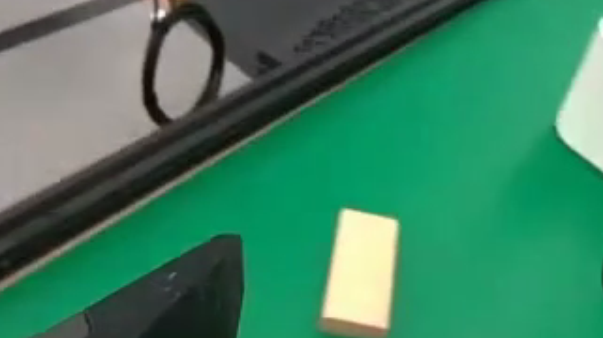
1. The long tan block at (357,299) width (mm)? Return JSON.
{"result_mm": 30}
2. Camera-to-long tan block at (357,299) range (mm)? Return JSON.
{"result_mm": 274}
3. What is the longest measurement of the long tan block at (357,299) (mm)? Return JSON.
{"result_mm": 61}
